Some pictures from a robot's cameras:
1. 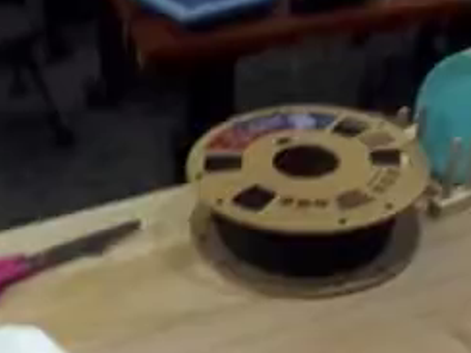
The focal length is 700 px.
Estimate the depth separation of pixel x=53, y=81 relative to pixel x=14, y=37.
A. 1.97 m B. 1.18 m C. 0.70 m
C. 0.70 m

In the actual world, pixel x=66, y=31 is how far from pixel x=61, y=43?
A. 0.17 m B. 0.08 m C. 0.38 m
B. 0.08 m

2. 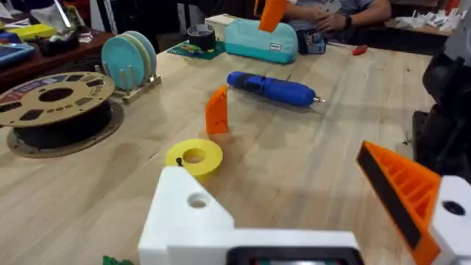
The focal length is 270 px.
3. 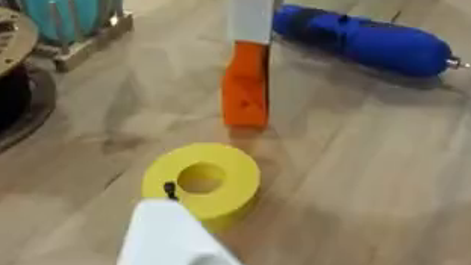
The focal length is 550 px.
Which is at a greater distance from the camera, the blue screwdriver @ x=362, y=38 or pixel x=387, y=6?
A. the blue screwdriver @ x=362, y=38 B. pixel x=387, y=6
B. pixel x=387, y=6

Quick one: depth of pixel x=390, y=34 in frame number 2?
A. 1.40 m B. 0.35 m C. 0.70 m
A. 1.40 m

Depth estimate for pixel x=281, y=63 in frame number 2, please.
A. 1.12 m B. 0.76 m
B. 0.76 m

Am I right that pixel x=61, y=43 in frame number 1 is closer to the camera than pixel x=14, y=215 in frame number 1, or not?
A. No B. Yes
A. No

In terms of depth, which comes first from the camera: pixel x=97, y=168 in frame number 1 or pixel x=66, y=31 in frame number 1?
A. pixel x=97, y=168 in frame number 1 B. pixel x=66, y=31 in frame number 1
A. pixel x=97, y=168 in frame number 1

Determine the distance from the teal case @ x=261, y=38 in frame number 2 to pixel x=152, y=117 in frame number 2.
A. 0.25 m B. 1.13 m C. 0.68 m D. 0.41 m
D. 0.41 m

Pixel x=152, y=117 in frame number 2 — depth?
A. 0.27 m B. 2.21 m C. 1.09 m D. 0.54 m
D. 0.54 m

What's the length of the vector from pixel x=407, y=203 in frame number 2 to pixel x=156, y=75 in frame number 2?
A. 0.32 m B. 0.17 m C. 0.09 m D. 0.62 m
D. 0.62 m

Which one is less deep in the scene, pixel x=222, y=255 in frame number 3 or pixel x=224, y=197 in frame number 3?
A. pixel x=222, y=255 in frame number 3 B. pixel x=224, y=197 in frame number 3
A. pixel x=222, y=255 in frame number 3

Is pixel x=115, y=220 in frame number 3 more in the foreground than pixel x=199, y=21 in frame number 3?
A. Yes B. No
A. Yes

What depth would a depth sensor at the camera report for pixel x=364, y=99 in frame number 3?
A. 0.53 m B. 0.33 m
A. 0.53 m

